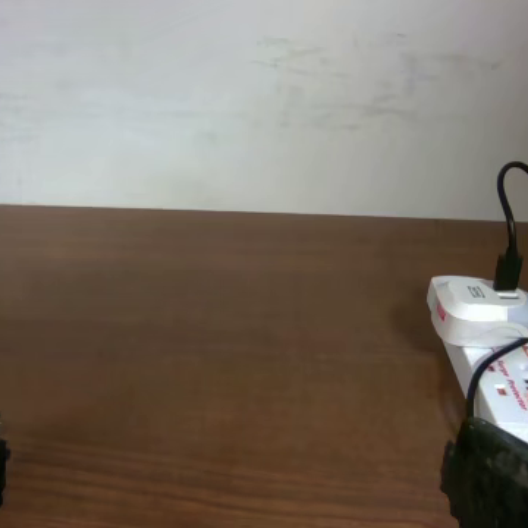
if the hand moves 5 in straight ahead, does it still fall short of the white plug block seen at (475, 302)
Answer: Yep.
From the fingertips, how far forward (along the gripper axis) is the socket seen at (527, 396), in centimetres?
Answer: 16.7 cm.
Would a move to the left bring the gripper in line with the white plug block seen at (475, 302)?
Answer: Nope.
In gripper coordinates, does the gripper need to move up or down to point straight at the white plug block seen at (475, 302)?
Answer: Down.
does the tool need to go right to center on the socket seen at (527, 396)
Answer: Yep.
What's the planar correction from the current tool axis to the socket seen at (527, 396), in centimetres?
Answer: Right by 18.8 cm; down by 13.1 cm.
